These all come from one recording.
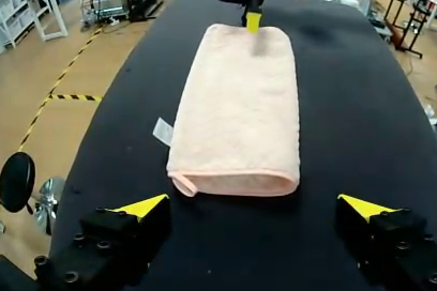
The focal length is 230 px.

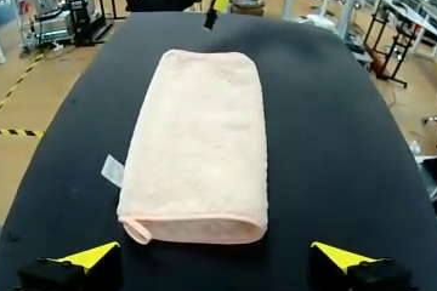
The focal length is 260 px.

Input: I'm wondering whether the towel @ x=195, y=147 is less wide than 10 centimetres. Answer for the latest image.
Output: No.
